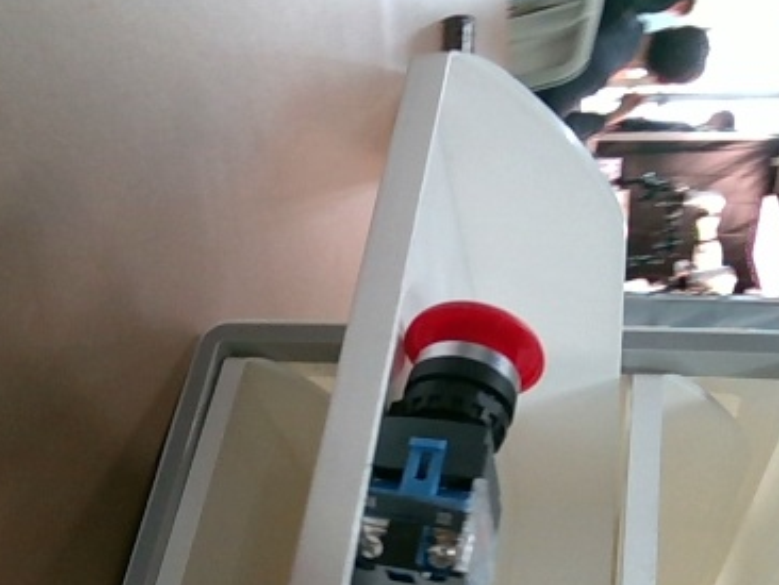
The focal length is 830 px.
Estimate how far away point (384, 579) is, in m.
0.20
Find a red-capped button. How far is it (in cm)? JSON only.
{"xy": [450, 322], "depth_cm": 22.1}
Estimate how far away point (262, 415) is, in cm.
42.3
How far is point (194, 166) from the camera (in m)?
0.41
